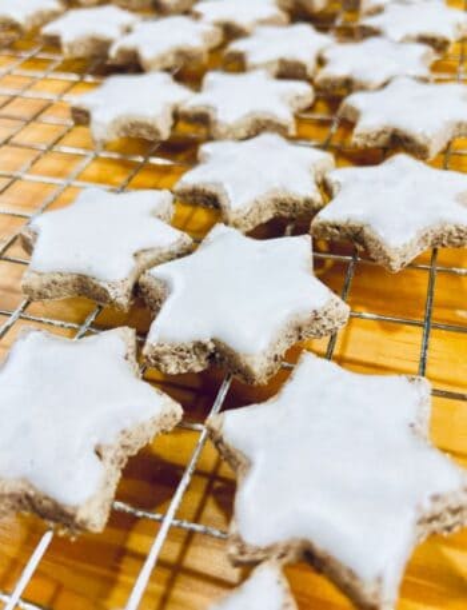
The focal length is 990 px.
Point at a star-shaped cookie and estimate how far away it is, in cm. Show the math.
Location: (236, 305)
Edge pixels: (151, 326), (327, 288)
Span in the image = √((327 − 151)² + (326 − 288)²) = 180 px
Actual span ≈ 4.8 cm
Depth = focal length × actual span / span in the image = 990 × 4.8 / 180 = 26.4 cm
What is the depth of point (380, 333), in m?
0.283
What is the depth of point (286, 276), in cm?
26.9
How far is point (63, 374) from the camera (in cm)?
25.1
